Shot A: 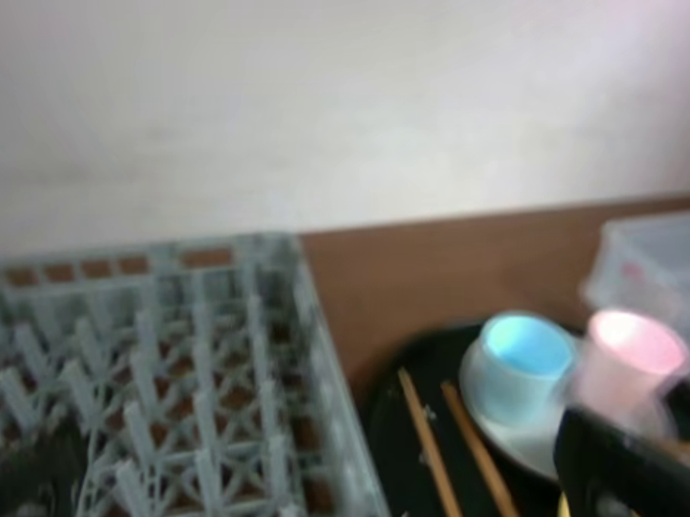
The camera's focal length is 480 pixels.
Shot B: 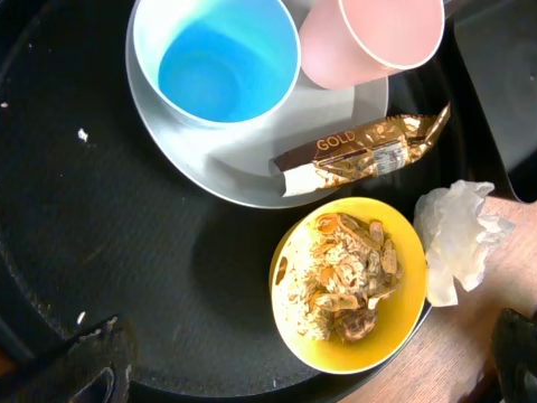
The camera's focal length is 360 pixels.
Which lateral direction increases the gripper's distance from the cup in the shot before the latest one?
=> Left
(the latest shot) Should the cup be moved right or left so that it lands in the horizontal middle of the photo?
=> Left
